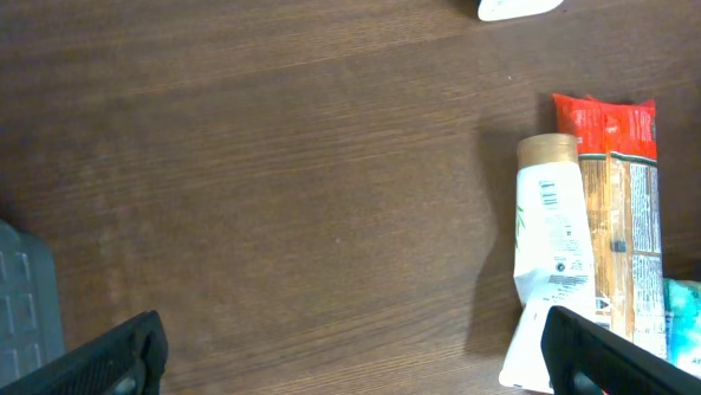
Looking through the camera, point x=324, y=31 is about 38 cm away.
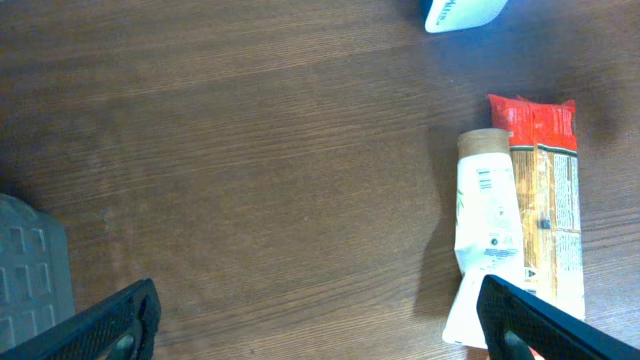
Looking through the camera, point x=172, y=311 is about 33 cm away.
